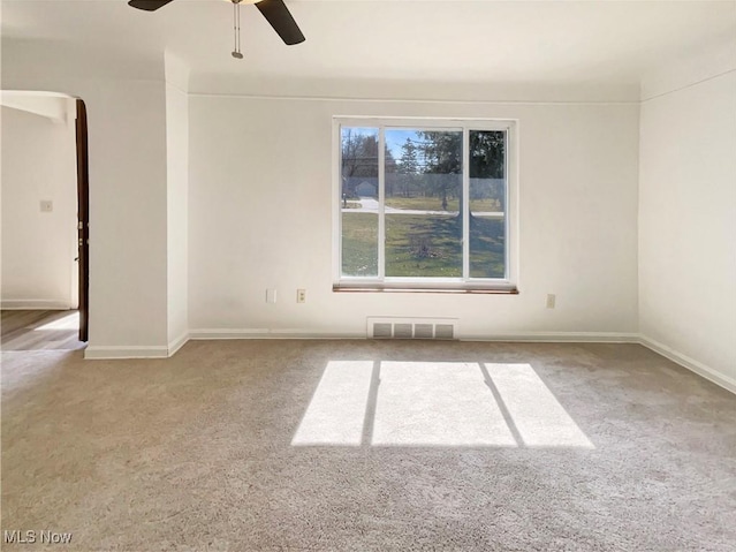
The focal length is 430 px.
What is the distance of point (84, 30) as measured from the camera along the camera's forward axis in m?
2.91

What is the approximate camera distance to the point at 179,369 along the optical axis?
3196mm

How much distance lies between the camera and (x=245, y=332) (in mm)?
3998

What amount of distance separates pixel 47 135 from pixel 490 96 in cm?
498

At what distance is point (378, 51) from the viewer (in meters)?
3.18

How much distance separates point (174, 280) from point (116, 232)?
571 mm

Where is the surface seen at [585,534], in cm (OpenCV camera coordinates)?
(78, 93, 153)

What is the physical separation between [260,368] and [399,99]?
8.65 feet

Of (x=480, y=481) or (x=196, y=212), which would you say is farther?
(x=196, y=212)

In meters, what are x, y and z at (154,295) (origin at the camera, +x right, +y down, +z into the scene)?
(-1.72, 0.16, 3.45)

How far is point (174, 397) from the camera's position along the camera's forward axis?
2714 millimetres

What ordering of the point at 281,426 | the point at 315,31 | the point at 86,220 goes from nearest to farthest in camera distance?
the point at 281,426 → the point at 315,31 → the point at 86,220

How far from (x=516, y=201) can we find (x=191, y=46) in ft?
9.81

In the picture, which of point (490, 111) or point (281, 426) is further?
point (490, 111)

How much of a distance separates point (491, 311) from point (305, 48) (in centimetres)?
273

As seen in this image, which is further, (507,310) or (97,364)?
(507,310)

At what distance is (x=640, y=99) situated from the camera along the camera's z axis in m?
3.82

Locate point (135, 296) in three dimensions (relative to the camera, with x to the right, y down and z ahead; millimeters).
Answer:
(-1870, 167, 3432)

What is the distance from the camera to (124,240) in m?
3.40

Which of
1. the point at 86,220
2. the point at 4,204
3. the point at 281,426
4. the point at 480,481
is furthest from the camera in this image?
the point at 4,204

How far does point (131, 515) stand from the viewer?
1617mm

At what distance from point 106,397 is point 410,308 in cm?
249

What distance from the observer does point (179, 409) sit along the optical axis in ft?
8.32
